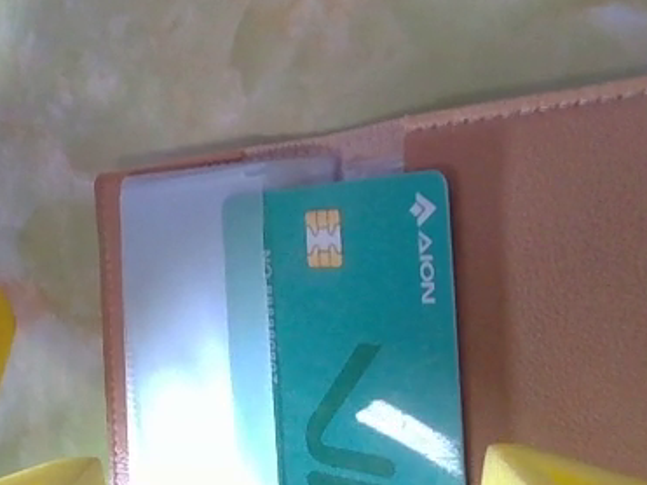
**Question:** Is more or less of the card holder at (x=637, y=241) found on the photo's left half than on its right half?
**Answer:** less

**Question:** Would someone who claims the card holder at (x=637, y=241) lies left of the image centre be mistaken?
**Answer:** yes

